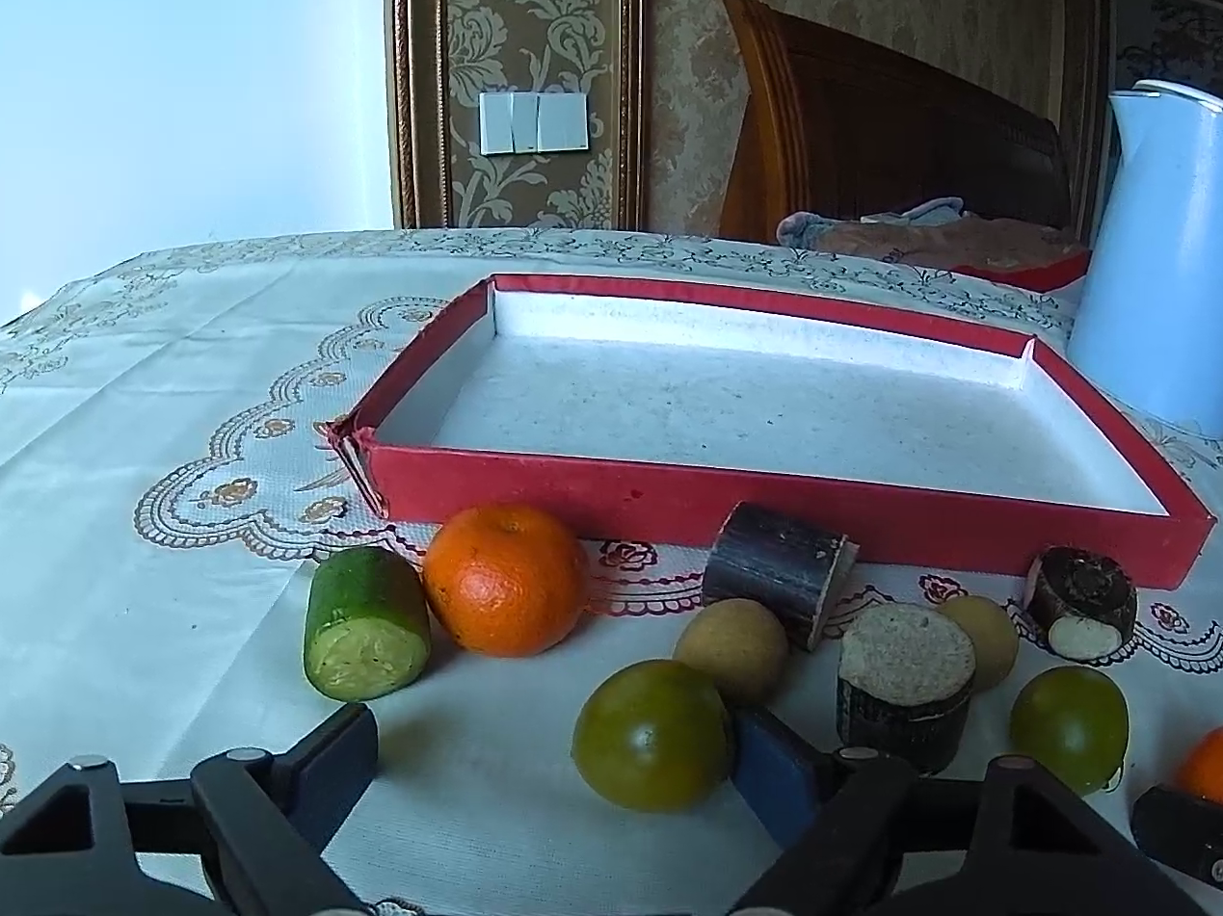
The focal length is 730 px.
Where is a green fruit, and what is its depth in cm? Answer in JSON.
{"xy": [653, 734], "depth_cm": 13.6}
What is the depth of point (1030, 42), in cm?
158.9
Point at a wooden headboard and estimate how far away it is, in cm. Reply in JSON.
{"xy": [851, 129], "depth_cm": 116.2}
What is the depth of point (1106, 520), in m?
0.193
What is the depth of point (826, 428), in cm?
30.0
